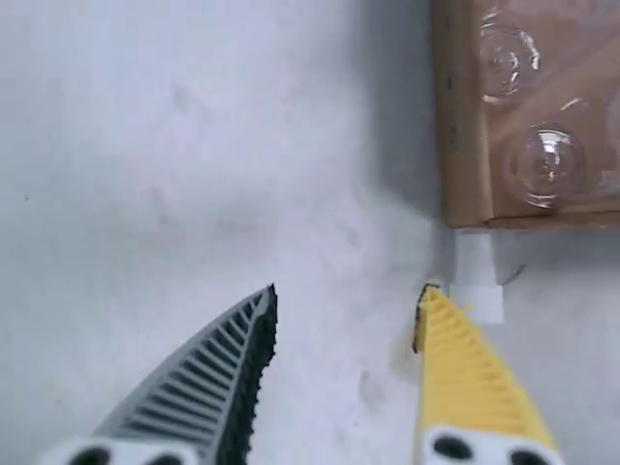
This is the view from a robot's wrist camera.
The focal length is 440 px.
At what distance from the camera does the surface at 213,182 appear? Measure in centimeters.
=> Close to 21.4cm.
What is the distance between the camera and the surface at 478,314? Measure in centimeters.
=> It's 20.6cm away.
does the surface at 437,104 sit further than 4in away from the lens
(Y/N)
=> Y.
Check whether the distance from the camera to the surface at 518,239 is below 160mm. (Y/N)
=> N.
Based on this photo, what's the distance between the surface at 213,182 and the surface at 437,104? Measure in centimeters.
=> Around 11.3cm.
